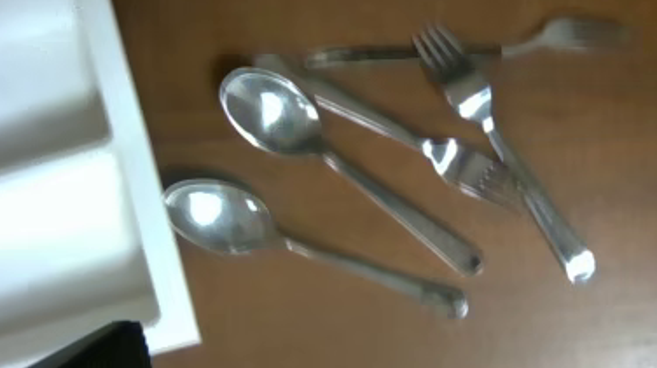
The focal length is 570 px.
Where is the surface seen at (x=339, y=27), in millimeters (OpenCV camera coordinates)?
(8, -99, 353)

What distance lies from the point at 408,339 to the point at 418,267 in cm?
4.6

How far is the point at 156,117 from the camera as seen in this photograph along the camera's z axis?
1.221 feet

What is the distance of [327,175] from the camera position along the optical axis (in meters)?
0.36

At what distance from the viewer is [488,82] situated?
1.131ft

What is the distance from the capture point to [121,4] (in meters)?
0.37

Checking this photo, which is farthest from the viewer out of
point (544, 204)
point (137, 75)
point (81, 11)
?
point (137, 75)

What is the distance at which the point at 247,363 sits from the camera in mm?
378

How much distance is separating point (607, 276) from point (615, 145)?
0.08 metres

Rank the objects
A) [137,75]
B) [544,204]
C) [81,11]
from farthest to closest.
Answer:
1. [137,75]
2. [544,204]
3. [81,11]

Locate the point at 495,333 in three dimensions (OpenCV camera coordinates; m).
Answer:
(0.107, 0.096, 0.357)

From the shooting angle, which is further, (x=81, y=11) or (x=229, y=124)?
(x=229, y=124)

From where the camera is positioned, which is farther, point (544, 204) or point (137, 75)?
point (137, 75)

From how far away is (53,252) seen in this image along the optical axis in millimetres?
386

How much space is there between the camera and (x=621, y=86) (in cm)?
33.4

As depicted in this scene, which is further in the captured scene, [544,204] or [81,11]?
[544,204]

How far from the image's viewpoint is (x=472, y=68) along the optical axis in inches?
13.59

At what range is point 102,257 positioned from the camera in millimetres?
382

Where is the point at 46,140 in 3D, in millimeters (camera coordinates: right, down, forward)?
(-173, -28, 379)

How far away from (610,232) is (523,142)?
8.1 cm

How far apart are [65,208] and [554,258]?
0.31 metres

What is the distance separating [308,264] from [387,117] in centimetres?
10.5

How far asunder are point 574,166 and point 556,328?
10.5 cm
